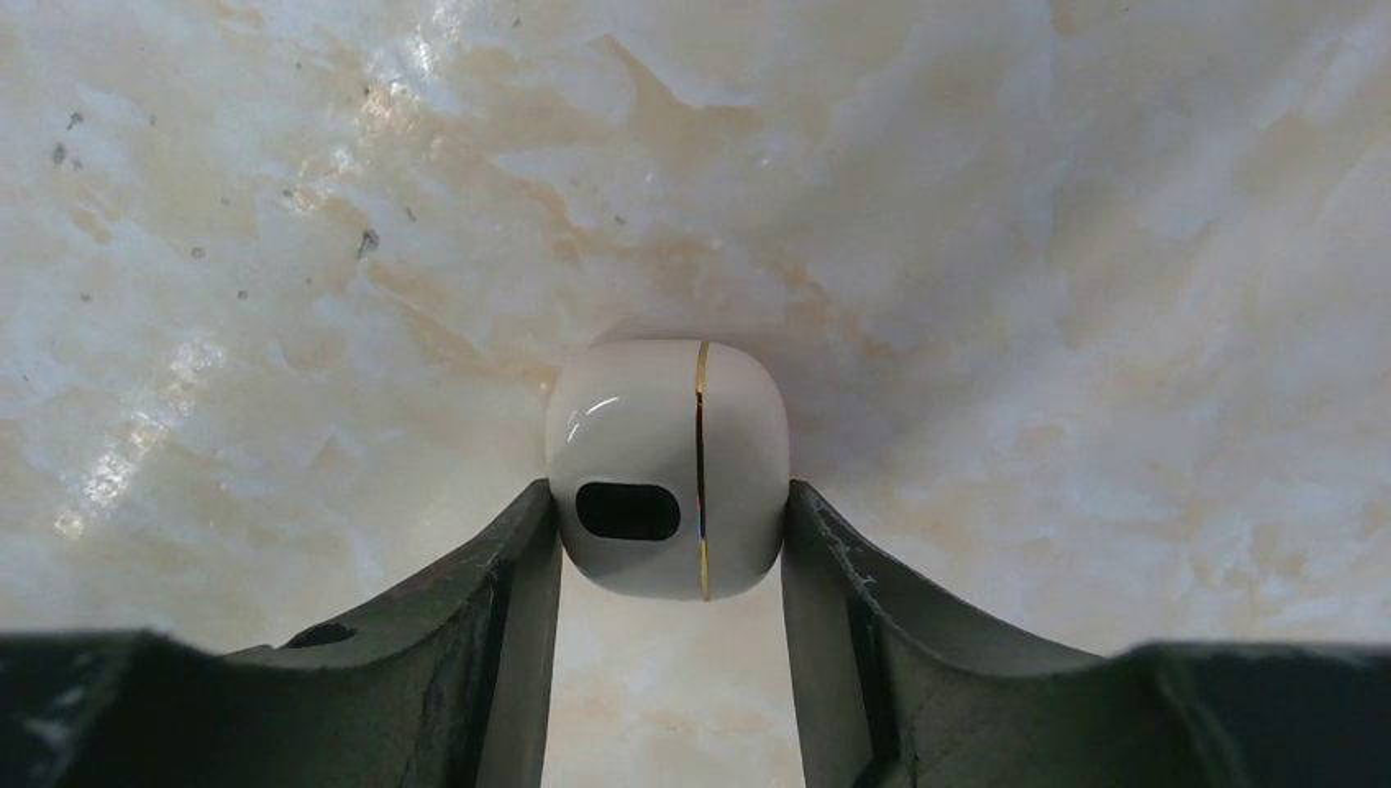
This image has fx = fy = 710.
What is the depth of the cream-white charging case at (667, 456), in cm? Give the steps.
Real size ≈ 4.9 cm
Opposite edges: (667, 340), (667, 596)
Size in the image = 596 − 340 = 256 px
Distance from the camera = focal length × real size / size in the image = 710 × 4.9 / 256 = 13.6 cm
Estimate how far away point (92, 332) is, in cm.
13.8
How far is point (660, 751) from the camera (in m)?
0.200
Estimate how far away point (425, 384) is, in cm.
14.4
